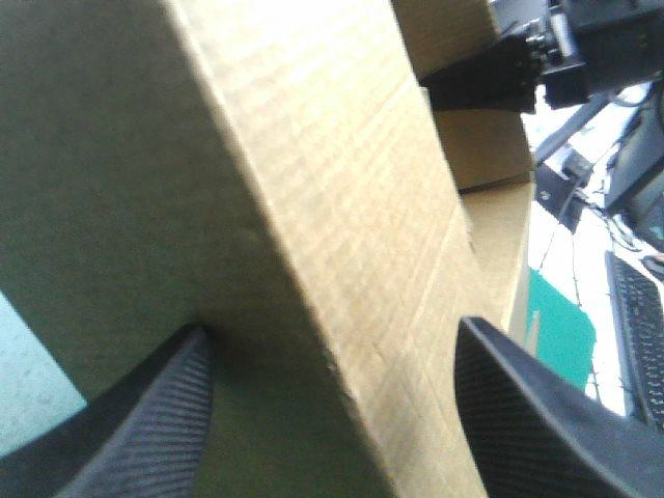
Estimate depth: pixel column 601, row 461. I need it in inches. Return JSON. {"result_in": 2.5}
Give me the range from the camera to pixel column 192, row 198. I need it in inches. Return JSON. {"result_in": 3.9}
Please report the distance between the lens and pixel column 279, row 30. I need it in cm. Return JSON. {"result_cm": 11.0}
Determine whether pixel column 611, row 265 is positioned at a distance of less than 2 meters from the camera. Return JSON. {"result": true}
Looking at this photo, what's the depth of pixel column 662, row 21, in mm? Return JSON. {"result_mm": 289}
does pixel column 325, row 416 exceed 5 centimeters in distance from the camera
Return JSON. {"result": true}
